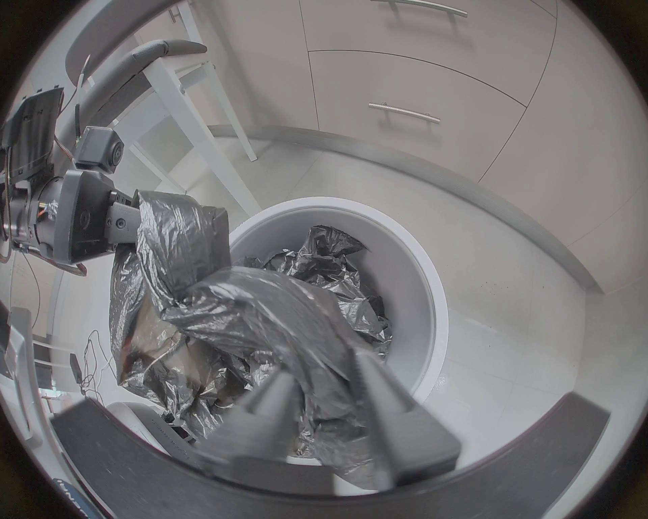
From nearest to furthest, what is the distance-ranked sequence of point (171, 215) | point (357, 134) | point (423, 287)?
point (171, 215)
point (423, 287)
point (357, 134)

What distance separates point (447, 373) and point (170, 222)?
49.2 cm

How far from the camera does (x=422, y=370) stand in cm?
11.4

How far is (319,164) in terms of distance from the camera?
543 millimetres

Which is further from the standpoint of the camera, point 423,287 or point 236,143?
point 236,143

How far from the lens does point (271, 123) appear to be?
0.48 metres

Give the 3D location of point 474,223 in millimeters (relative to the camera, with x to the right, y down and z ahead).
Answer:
(437, -104, 409)

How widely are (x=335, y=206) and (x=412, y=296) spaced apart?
0.12 metres

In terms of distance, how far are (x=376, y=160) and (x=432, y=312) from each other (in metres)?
0.53

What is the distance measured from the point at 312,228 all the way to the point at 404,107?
0.35 m

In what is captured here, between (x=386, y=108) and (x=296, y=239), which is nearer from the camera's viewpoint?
(x=296, y=239)

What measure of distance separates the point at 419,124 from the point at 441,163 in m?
0.11

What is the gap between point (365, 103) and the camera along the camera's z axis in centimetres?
31.2

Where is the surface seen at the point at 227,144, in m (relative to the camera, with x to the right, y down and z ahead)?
(-0.458, -0.544, 0.673)

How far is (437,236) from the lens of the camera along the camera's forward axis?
0.41m

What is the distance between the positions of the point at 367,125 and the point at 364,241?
0.36 metres

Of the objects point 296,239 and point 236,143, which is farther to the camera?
point 236,143

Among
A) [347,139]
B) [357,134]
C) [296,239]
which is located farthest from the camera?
[347,139]

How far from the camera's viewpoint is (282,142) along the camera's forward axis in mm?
616

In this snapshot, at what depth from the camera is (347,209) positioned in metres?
0.17

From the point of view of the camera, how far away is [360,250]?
203mm

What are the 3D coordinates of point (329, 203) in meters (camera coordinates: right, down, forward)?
(0.005, -0.054, 0.168)

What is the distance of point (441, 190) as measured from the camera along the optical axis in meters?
0.46
